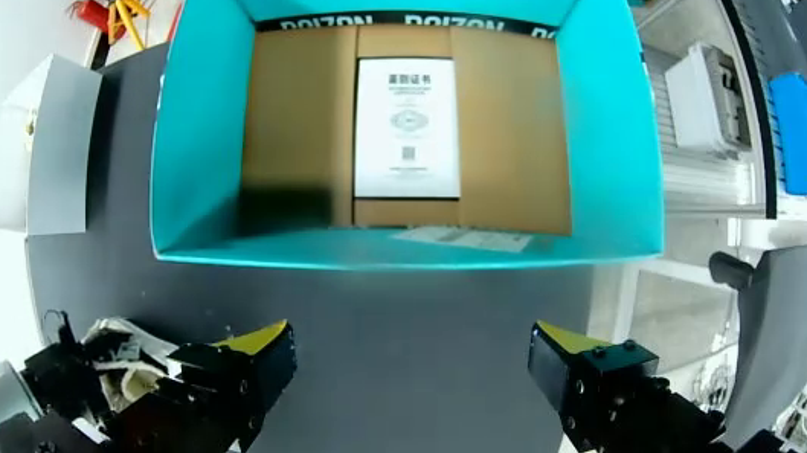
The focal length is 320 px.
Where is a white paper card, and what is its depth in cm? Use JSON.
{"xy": [405, 95], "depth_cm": 34.4}
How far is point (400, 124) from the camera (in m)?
0.345
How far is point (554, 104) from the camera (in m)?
0.343
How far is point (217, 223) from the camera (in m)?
0.287
